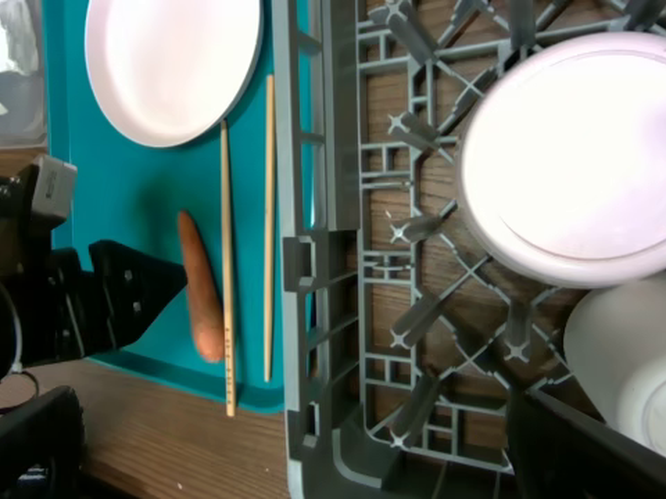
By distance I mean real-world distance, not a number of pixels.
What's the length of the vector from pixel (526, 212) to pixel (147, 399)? 0.392 meters
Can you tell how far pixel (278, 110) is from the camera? 0.229 meters
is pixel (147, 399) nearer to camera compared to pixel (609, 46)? No
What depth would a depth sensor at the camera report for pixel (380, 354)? 0.311 meters
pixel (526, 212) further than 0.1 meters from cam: Yes
